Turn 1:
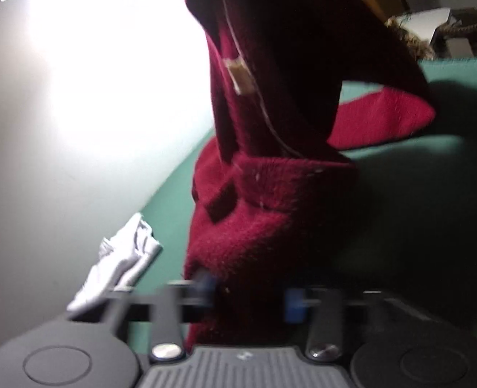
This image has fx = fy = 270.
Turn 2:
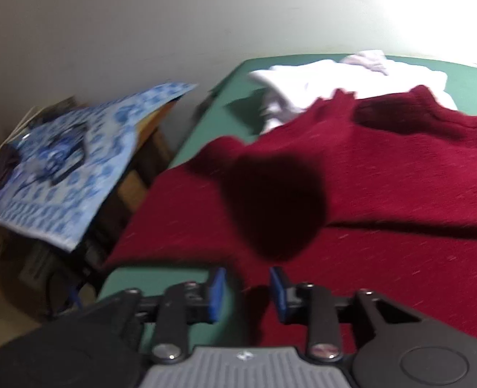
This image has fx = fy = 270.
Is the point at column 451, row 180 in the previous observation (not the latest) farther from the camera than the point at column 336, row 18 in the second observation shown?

no

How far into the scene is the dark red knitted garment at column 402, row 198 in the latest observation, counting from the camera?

~191 mm

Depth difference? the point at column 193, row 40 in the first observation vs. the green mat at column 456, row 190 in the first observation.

~589 mm

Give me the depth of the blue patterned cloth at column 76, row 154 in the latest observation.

~452 mm

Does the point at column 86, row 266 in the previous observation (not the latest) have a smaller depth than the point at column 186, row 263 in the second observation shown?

no

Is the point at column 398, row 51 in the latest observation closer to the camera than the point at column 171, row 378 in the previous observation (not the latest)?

no

